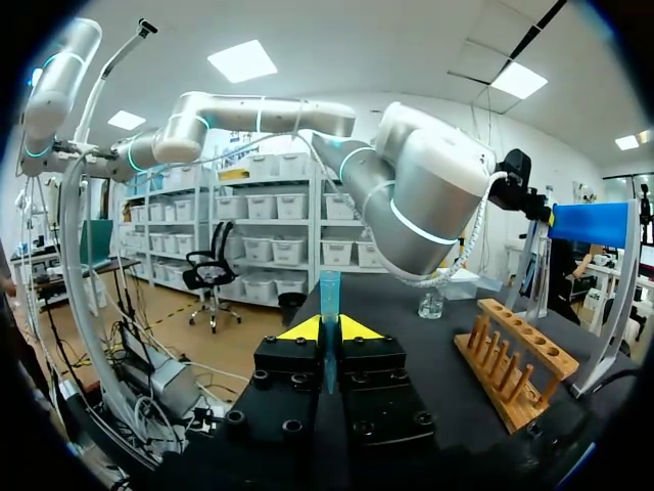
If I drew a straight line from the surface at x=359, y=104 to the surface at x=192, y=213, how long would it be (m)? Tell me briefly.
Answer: roughly 2.41 m
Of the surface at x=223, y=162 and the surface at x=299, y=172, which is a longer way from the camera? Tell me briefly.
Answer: The surface at x=223, y=162 is further.
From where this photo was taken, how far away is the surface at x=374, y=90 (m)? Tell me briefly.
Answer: Estimated at 2.24 m.
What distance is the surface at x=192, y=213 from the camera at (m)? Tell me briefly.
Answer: Somewhere near 2.16 m.
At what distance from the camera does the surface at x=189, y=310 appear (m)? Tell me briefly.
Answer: Its depth is about 1.88 m.
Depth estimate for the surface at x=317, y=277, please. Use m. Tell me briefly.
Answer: Looks like 2.01 m.
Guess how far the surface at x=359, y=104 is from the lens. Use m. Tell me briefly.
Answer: Roughly 2.30 m.
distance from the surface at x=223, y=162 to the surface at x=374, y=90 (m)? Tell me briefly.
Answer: 2.20 m
